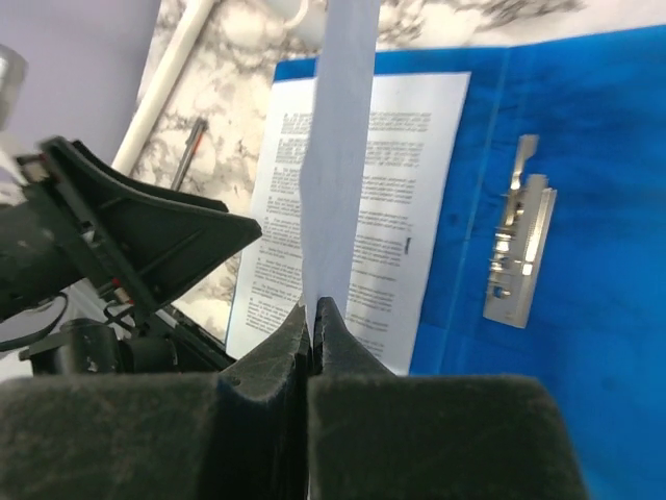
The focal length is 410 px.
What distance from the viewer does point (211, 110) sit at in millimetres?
500

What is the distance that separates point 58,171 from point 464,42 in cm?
30.4

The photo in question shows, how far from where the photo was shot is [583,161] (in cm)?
27.6

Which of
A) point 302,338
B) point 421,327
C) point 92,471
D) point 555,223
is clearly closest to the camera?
point 92,471

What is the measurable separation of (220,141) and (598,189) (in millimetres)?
393

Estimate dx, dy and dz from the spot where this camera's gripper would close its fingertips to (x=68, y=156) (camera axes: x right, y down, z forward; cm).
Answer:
(-12.2, -6.5, 4.4)

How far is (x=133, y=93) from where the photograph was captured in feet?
2.103

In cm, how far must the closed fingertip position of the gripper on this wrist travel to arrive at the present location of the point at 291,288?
26.2

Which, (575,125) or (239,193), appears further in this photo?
(239,193)

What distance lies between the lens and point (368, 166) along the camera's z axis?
14.24 inches

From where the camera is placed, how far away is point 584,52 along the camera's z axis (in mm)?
280

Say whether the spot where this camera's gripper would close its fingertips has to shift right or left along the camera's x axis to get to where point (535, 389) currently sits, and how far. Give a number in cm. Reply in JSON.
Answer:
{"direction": "right", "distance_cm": 2.2}

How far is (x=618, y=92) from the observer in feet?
0.878

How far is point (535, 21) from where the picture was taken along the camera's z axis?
0.984 feet

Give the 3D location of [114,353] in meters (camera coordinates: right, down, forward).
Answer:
(-0.229, 0.104, 0.418)

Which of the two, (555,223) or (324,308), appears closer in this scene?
(324,308)

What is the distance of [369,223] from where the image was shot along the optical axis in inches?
14.06

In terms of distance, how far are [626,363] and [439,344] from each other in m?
0.123

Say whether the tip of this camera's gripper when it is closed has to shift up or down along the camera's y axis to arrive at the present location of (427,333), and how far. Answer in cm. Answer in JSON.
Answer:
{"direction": "down", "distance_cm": 4.6}

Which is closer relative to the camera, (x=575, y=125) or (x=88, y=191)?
(x=88, y=191)

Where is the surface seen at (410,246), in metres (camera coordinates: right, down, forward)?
(0.061, -0.006, 0.335)

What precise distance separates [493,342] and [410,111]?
0.197 meters

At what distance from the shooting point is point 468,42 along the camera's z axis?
32.7cm

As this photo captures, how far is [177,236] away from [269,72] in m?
0.287

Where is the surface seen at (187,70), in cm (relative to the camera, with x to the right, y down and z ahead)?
(-19.6, -24.1, 53.4)

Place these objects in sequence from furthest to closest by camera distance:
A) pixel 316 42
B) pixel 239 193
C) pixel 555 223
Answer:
pixel 239 193 → pixel 316 42 → pixel 555 223

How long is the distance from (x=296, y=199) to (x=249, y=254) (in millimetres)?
84
